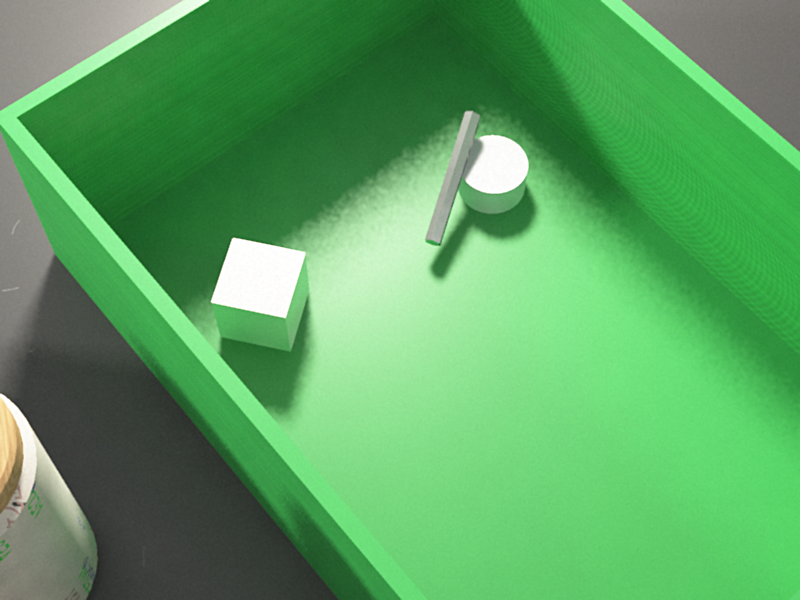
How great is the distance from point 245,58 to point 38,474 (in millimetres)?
257

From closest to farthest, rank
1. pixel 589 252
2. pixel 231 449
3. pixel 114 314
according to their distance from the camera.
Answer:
pixel 231 449 → pixel 114 314 → pixel 589 252

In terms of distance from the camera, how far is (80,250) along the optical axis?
0.62 meters

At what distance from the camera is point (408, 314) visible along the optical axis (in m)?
0.68

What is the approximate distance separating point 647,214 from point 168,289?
253 mm

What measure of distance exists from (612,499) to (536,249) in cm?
14.0

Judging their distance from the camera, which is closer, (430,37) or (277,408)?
(277,408)

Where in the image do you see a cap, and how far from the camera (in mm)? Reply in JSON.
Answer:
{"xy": [494, 175], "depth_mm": 695}

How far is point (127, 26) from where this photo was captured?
0.77 metres

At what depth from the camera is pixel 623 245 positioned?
69.9 cm

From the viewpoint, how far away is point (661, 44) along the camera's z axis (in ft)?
2.01

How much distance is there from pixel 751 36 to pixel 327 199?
0.27m

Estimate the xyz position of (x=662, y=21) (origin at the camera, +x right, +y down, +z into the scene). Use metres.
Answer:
(0.151, -0.161, 0.774)

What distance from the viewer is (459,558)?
24.36 inches

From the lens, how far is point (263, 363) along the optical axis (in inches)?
26.22

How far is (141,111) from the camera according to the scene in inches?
25.64

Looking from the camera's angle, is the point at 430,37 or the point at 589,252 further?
the point at 430,37

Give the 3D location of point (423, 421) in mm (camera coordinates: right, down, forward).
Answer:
(11, 59, 651)
